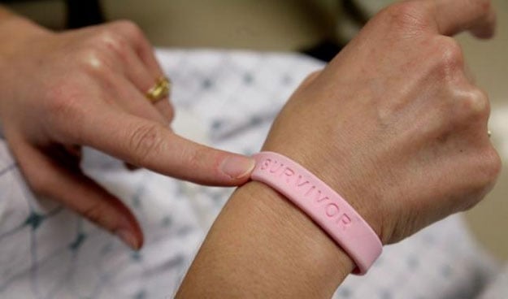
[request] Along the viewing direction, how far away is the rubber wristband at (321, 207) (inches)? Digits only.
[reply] 12.5
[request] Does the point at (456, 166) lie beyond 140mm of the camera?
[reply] yes
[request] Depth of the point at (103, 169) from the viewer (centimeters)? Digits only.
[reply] 46.9
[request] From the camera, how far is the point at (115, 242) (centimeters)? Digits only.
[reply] 44.6
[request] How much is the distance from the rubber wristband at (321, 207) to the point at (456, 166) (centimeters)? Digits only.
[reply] 6.3
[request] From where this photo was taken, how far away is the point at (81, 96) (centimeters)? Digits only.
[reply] 37.8
